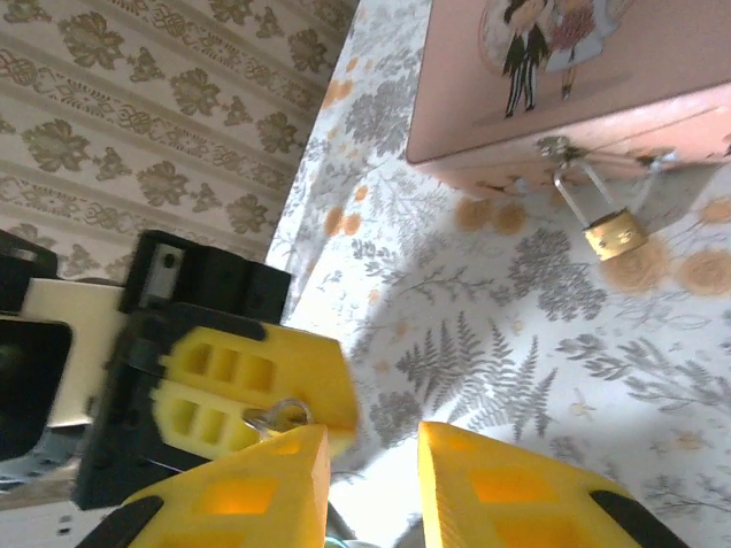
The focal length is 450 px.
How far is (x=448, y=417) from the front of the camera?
374 mm

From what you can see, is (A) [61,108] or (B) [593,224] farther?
(A) [61,108]

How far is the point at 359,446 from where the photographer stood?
1.463ft

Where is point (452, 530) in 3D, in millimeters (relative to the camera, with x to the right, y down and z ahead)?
(12, 35, 61)

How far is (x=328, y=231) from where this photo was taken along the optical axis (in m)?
0.580

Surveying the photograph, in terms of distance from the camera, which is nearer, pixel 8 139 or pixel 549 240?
pixel 549 240

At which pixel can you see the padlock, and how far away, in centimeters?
(614, 232), 28.8 centimeters

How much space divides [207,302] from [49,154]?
0.543 meters

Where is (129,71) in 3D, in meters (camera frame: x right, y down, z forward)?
(-0.317, -0.272, 0.598)

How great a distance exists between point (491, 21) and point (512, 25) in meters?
0.022

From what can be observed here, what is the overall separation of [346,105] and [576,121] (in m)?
0.421

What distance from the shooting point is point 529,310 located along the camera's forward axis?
0.343 metres

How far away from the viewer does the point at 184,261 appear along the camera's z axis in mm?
182

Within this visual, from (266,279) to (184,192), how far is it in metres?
0.542

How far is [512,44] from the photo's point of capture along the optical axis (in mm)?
306

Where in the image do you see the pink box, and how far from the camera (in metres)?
(594, 79), 0.252 metres

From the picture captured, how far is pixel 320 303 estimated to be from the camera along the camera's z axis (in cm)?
55.5

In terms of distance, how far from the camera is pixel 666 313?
0.896ft

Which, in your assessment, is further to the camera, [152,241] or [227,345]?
[152,241]
